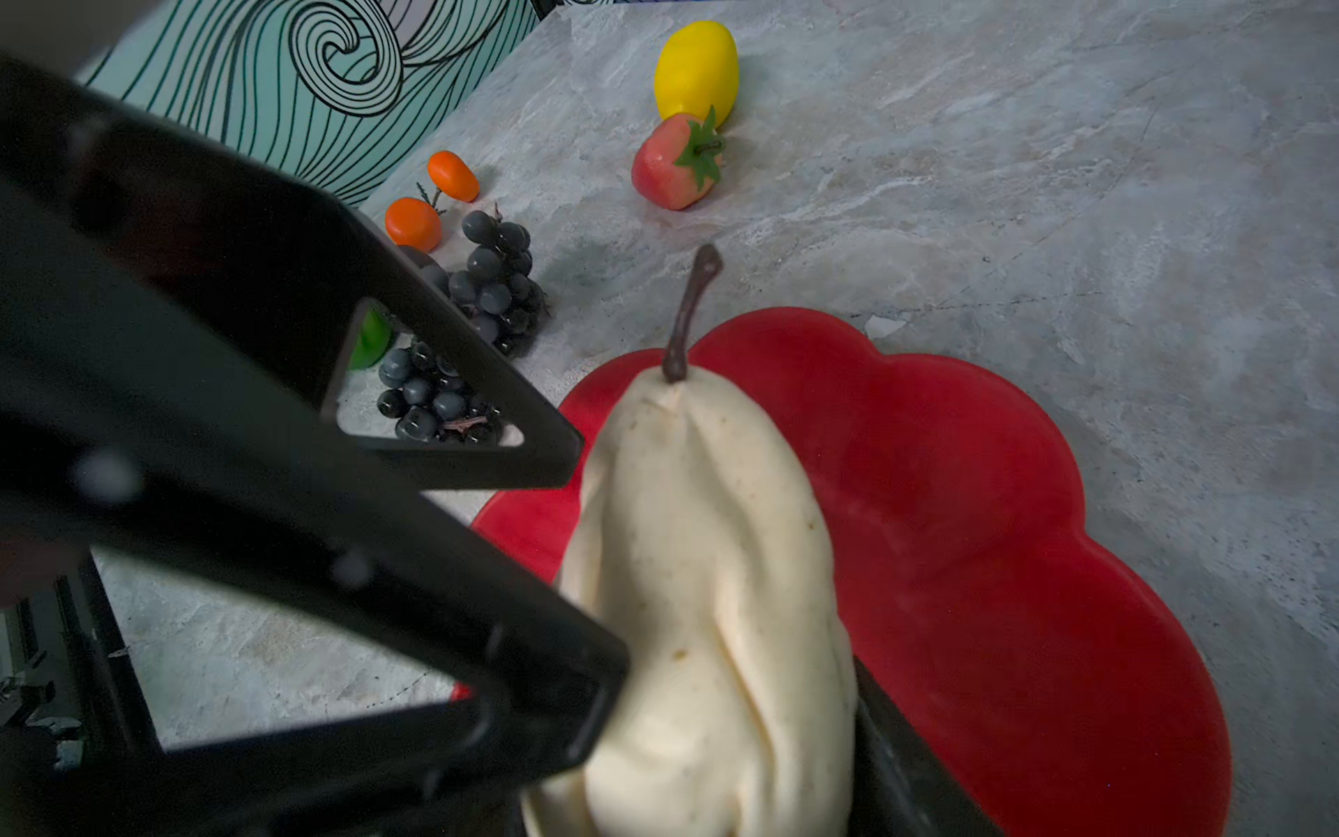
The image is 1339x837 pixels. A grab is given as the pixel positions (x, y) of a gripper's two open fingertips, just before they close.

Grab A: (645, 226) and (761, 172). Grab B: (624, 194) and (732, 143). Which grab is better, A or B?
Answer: B

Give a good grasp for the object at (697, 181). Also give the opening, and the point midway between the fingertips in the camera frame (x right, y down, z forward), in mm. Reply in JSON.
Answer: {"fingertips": [[634, 209], [734, 142]], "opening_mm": 87, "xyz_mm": [2, -164, 346]}

